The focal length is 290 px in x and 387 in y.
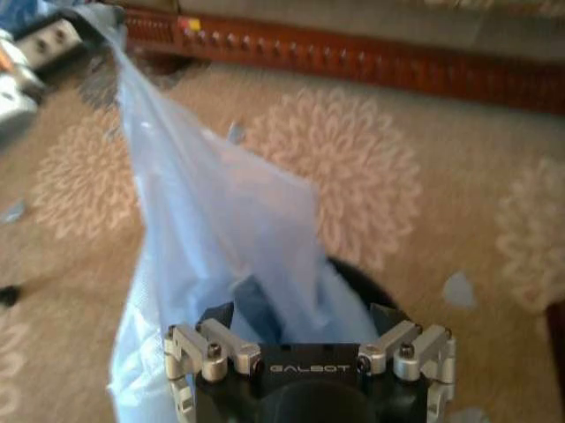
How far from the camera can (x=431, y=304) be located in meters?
0.535

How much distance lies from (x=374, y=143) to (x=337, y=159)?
10.2cm

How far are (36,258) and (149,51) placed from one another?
1.600 feet

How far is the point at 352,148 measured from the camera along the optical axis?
70.7 centimetres

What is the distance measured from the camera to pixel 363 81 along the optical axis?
2.266 feet

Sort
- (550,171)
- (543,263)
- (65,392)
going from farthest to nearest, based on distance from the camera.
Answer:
(550,171) > (543,263) > (65,392)

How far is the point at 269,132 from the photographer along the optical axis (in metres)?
0.743

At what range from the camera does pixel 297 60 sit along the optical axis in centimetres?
69.6

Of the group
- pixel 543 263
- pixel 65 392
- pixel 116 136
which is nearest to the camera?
pixel 65 392

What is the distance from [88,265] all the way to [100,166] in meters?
0.215

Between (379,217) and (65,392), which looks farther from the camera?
(379,217)

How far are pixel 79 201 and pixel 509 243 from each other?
93.8 cm

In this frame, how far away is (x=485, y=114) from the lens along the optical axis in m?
0.729

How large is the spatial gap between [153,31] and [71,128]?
29.7cm

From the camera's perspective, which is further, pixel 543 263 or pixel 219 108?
pixel 219 108

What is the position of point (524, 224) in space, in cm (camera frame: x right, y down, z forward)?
(50.2, 1.2, 59.5)

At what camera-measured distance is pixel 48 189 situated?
66.5cm

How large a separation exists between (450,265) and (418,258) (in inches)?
2.38

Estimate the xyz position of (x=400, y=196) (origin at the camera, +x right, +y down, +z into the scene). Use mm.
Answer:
(257, -33, 639)

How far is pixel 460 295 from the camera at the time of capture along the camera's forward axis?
21.21 inches

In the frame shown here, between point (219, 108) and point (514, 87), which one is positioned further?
point (219, 108)

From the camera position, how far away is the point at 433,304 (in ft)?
1.754

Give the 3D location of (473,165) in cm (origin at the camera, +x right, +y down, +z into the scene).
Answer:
(44.0, -9.1, 66.6)
